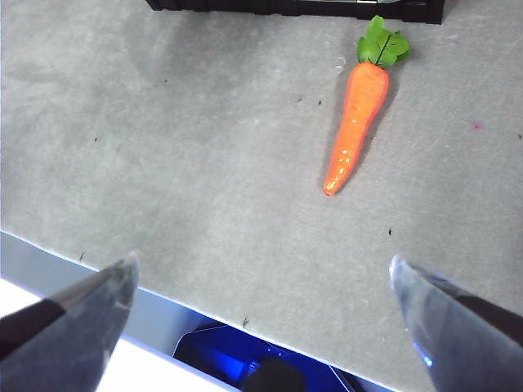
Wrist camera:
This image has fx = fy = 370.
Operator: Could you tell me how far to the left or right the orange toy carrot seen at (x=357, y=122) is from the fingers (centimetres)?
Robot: Roughly 8.9 cm to the right for the orange toy carrot seen at (x=357, y=122).
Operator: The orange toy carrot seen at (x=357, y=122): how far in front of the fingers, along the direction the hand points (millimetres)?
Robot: 249 mm or so.
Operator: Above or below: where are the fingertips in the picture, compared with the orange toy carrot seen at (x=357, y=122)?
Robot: The fingertips appear below the orange toy carrot seen at (x=357, y=122) in the picture.
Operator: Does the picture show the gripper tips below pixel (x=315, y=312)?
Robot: No.
